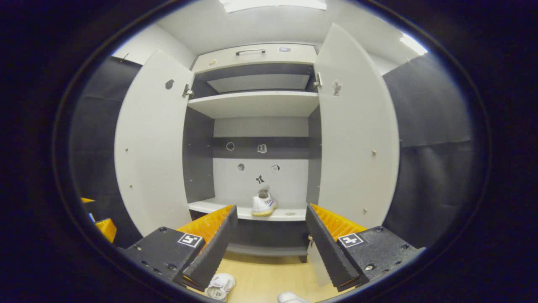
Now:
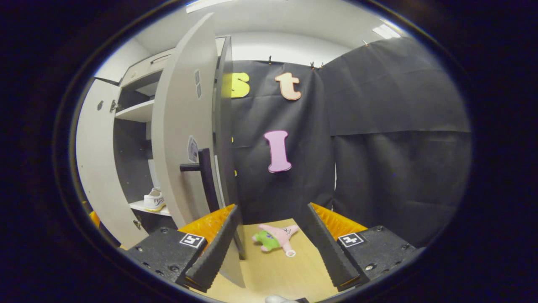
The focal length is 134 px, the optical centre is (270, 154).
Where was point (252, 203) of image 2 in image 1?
hidden
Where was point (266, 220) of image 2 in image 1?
hidden
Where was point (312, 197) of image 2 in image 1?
hidden
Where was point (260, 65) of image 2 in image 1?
hidden
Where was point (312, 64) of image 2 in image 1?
hidden
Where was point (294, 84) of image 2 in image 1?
hidden
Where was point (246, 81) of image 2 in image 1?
hidden
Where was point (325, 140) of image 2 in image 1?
hidden
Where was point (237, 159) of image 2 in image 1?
hidden
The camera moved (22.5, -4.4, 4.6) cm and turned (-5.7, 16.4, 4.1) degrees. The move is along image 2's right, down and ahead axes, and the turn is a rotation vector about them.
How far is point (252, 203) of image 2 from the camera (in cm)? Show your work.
Same point in image 1: hidden, so can't triangulate
Estimated depth ≈ 96.3 cm
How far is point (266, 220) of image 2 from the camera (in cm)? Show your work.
Same point in image 1: hidden, so can't triangulate
Estimated depth ≈ 98.3 cm
